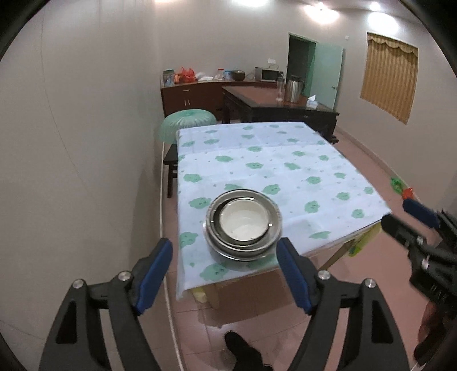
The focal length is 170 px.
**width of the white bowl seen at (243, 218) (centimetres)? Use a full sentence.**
The white bowl seen at (243, 218) is roughly 10.6 centimetres across.

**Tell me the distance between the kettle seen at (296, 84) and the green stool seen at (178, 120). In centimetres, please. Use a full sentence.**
In the real scene, the kettle seen at (296, 84) and the green stool seen at (178, 120) are separated by 111.4 centimetres, point to point.

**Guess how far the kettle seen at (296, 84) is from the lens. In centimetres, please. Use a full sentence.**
The kettle seen at (296, 84) sits 121.9 centimetres from the camera.

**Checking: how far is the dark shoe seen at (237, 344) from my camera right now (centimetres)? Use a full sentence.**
The depth of the dark shoe seen at (237, 344) is 67.3 centimetres.

